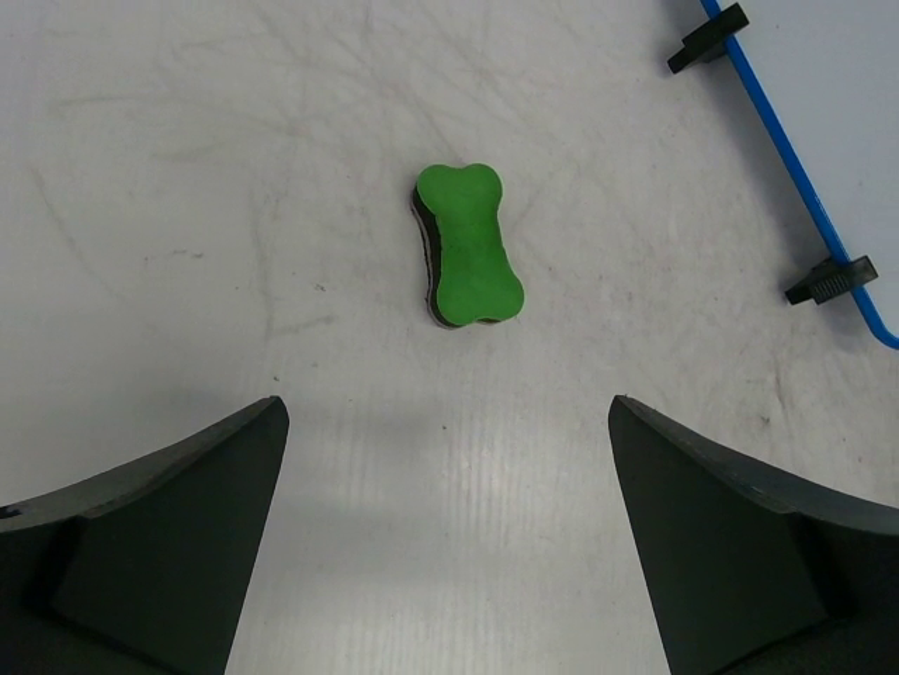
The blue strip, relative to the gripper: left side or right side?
Right.

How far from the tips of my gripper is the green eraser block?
100 millimeters.

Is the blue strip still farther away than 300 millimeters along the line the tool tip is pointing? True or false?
False.

